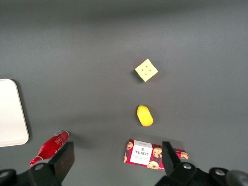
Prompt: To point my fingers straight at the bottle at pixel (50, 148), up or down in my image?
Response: down

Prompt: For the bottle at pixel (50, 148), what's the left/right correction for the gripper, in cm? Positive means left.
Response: +23.8

